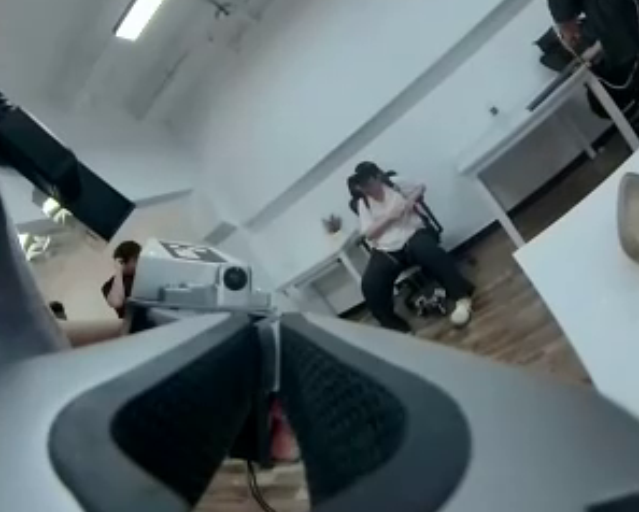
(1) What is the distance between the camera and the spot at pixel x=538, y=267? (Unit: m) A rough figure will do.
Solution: Around 0.5 meters
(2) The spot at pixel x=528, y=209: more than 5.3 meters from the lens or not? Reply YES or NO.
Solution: NO
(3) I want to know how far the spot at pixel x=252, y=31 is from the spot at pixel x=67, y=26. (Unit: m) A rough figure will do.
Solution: Around 1.6 meters
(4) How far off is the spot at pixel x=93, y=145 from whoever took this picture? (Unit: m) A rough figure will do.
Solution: Around 2.1 meters
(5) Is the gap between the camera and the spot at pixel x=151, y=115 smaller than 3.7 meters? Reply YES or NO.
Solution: YES
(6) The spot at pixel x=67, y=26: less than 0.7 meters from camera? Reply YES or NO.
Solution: NO
